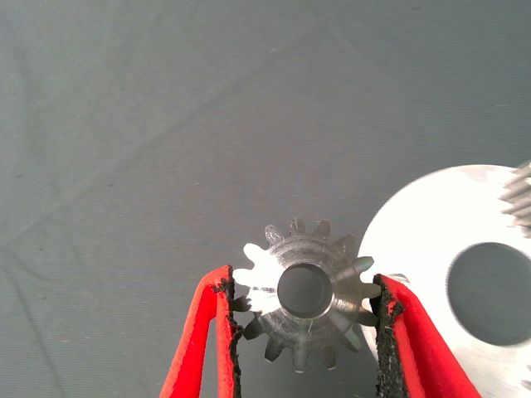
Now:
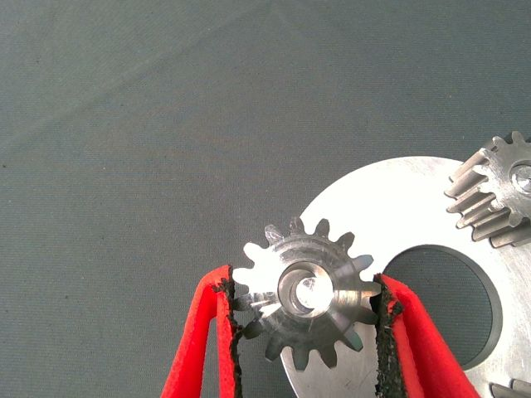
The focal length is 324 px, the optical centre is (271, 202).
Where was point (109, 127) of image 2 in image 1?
[195, 146]
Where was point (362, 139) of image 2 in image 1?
[419, 149]
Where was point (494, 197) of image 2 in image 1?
out of view
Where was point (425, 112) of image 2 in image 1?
[475, 121]
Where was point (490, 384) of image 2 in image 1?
out of view
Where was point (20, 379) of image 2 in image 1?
[154, 357]
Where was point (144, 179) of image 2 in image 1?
[232, 192]
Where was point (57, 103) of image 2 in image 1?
[146, 126]
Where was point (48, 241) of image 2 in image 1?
[157, 248]
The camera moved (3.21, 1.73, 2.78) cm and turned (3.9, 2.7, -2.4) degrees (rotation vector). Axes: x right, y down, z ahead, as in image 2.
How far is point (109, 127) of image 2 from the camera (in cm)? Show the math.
Match in image 1: (195, 146)
Lens distortion: small
Without the rotation = (195, 146) rotated by (-3.9, -2.7, 2.4) degrees = (181, 164)
Parallax in x = 181 - 109 = 72 px
Pixels from centre = 181 - 271 = -90 px
Depth = (focal length · move right - pixels from centre · move ahead) / parallax = (324 · 3.21 - (-90) · 2.78) / 72 = (1040.04 - (-250.2)) / 72 = 1290.24 / 72 = 17.9 cm
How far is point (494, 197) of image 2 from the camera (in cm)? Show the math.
Match in image 1: out of view, so can't triangulate
Estimated depth ≈ 11.5 cm
